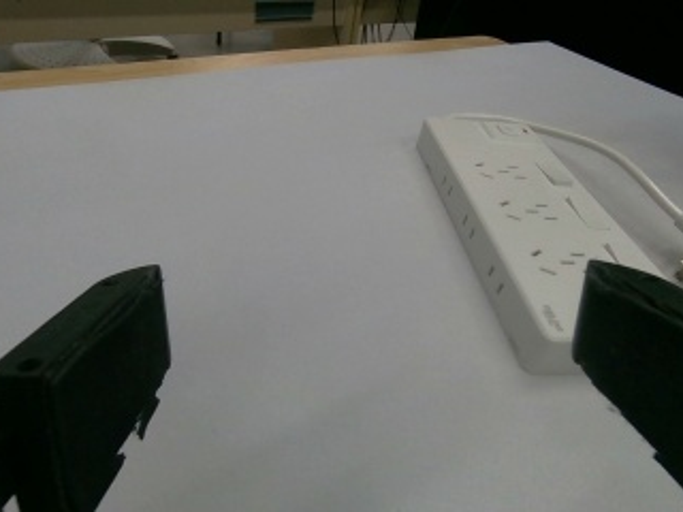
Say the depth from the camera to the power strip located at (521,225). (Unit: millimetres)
Maybe 259 mm.
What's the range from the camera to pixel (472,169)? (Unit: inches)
The depth is 11.8 in.
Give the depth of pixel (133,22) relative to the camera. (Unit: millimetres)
The depth is 1279 mm.
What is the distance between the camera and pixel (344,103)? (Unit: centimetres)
Depth: 41.1 cm.
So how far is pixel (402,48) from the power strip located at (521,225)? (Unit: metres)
Around 0.437 m, point to point.
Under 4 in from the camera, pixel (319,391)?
No
